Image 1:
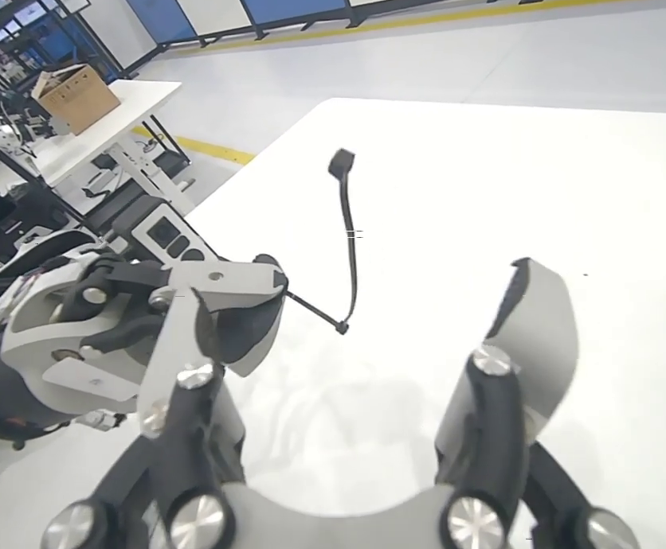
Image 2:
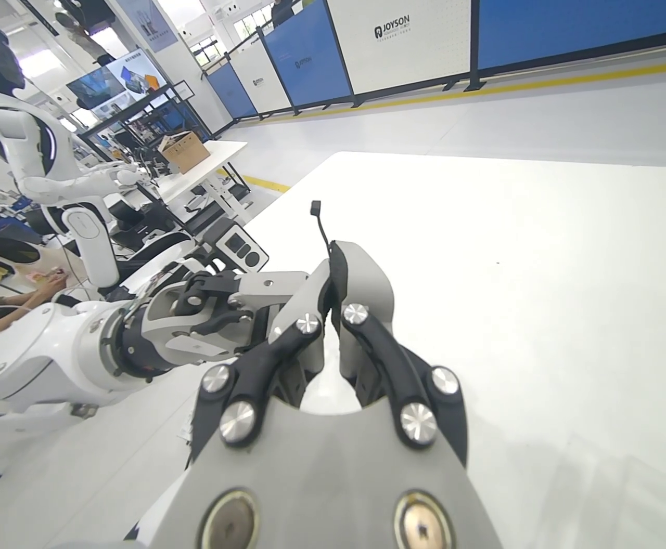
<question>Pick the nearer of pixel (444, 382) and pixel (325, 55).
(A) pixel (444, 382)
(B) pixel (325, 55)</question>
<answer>A</answer>
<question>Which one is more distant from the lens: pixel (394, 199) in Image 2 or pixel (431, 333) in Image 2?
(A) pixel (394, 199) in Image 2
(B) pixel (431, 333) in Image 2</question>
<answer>A</answer>
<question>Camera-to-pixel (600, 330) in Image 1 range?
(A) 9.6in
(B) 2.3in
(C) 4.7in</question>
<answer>A</answer>
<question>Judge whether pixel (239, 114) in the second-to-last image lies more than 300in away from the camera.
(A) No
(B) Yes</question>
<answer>A</answer>
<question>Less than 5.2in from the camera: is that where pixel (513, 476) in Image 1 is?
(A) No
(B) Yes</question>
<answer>B</answer>
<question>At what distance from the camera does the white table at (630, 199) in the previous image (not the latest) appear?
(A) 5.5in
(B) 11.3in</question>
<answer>B</answer>
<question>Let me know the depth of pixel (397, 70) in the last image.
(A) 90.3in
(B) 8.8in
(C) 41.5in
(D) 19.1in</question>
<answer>A</answer>
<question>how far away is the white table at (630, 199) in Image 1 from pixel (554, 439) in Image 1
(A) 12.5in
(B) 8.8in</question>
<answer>B</answer>
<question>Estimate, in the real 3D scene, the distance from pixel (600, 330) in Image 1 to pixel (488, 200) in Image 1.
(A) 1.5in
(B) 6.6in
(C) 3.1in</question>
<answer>B</answer>
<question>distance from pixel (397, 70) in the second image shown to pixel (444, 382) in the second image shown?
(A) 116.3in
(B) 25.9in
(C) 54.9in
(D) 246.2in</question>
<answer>A</answer>
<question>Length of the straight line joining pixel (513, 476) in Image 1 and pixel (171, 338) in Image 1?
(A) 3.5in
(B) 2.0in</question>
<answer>A</answer>
